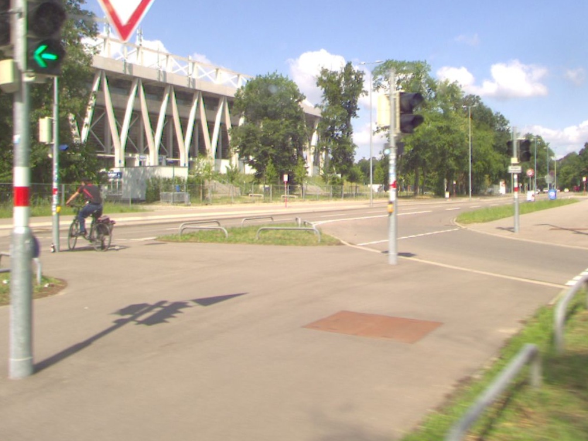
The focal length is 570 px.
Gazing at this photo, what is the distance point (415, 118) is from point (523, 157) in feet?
34.0

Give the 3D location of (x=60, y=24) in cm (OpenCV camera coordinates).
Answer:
(-181, -147, 449)

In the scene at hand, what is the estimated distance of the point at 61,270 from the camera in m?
10.5

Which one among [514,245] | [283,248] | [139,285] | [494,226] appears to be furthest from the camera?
[494,226]

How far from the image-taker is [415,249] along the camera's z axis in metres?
13.8

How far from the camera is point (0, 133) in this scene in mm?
41611

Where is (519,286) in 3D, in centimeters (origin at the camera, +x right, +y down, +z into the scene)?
(324, 90, 817)

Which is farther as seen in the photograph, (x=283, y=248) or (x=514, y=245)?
(x=514, y=245)

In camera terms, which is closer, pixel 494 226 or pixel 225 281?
pixel 225 281

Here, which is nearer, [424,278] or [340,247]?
[424,278]

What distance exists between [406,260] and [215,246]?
540cm

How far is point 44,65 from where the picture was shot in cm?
445

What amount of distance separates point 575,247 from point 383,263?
6489mm

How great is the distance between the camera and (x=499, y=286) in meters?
8.17

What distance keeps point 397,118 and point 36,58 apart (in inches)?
270

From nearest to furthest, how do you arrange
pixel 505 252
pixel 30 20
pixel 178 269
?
pixel 30 20
pixel 178 269
pixel 505 252

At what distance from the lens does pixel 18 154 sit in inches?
1634

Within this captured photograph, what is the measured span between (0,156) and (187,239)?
30098mm

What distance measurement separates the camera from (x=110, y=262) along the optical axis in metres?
11.6

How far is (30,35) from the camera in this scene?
172 inches

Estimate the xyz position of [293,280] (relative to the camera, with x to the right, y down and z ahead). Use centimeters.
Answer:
(0, 88, 886)

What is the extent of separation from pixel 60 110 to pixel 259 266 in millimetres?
7156

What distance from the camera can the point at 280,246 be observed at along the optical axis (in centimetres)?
1485
